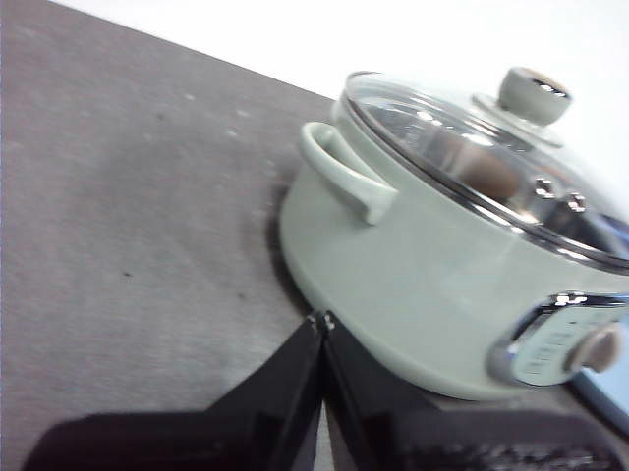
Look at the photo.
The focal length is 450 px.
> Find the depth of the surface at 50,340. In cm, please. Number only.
22.7
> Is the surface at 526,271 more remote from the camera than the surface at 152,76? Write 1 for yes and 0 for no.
0
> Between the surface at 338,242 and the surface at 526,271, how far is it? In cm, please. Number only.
10.5
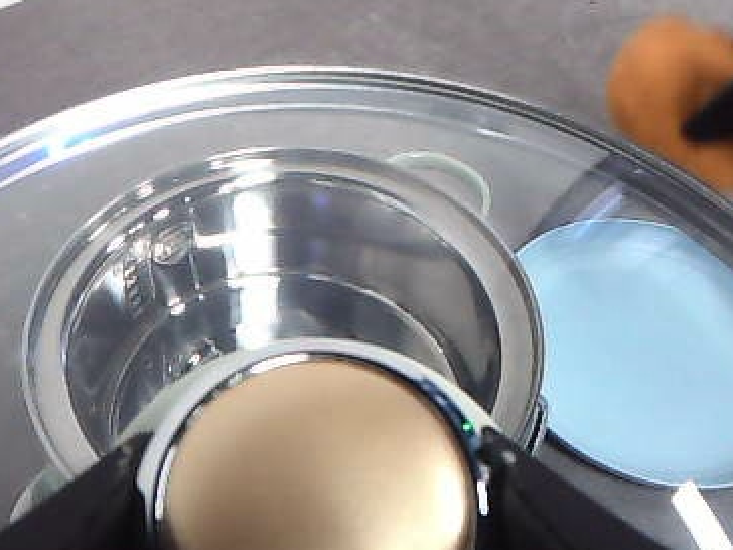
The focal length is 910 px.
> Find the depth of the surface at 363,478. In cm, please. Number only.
10.5
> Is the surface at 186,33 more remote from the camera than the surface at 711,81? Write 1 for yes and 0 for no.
1
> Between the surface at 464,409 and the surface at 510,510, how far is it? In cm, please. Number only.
1.4
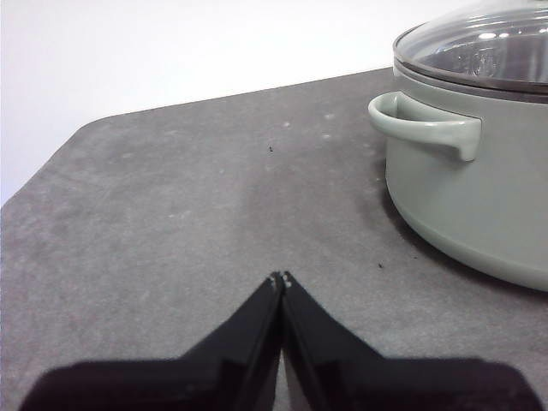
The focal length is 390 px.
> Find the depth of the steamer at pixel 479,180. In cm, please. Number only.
22.5
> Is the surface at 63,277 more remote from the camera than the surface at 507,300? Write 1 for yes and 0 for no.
1
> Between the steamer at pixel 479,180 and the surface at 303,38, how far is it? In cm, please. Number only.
58.9
